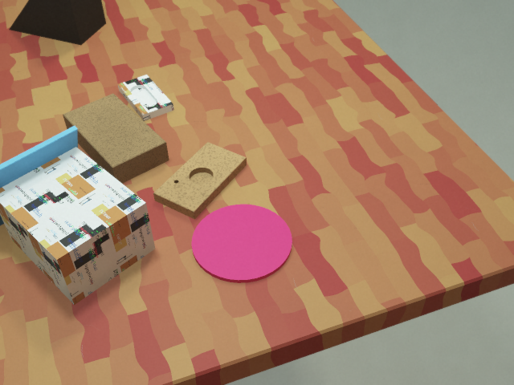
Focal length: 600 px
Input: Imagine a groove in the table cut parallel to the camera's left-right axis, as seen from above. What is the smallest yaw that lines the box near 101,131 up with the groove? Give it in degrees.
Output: 52
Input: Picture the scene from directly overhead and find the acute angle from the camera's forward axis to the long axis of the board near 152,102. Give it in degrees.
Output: 31
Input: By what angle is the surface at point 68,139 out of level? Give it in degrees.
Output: 70
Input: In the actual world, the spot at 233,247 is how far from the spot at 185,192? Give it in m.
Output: 0.080
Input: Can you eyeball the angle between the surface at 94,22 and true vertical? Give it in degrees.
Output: 0
